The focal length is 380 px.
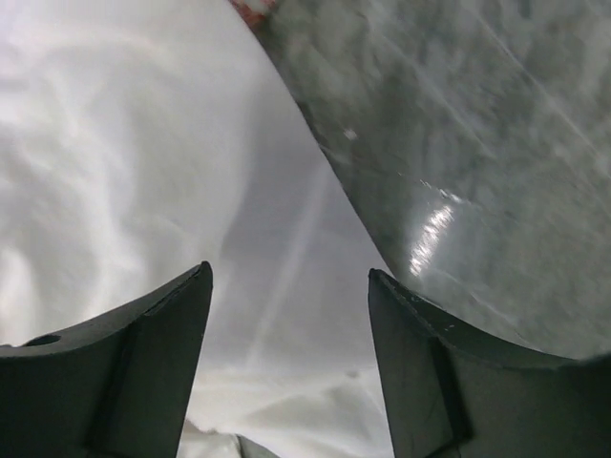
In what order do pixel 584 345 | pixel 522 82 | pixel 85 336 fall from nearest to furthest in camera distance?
pixel 85 336, pixel 522 82, pixel 584 345

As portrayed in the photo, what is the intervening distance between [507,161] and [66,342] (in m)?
0.162

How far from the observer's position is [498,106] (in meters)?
0.148

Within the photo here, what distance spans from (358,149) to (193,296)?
0.090m

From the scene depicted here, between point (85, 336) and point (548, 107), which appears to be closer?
point (85, 336)

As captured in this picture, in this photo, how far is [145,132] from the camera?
0.535 feet

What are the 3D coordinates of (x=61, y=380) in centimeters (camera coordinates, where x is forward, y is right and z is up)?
(5.9, -3.9, -2.4)

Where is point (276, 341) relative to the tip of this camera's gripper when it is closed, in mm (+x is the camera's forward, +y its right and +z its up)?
(37, -8, -37)

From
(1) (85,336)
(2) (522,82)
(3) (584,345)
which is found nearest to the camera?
(1) (85,336)

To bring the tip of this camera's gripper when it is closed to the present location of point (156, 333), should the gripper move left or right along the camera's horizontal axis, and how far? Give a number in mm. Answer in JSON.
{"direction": "left", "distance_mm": 32}

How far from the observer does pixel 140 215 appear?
17.5 centimetres

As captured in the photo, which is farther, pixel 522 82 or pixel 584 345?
pixel 584 345

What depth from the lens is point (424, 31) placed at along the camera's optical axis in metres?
0.145

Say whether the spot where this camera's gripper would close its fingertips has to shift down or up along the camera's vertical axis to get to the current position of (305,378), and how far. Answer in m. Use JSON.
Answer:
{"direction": "down", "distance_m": 0.057}

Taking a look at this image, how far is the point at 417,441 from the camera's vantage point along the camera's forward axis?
3.32 inches

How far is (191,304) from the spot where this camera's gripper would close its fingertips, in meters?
0.041

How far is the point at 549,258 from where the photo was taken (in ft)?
0.532

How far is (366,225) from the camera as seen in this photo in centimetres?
16.9

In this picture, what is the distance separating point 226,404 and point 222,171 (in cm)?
11.9

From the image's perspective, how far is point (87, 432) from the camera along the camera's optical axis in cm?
6.9

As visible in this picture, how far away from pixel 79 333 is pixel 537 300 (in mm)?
178

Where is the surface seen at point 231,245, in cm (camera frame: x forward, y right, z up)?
(17.9, -3.5, -0.7)

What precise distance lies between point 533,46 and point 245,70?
112mm

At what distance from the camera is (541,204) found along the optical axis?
0.513 feet

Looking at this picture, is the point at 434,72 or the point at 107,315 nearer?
the point at 107,315

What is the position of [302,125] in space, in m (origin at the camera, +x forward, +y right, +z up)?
(0.160, -0.001, 0.045)

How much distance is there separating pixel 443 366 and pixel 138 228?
152 mm
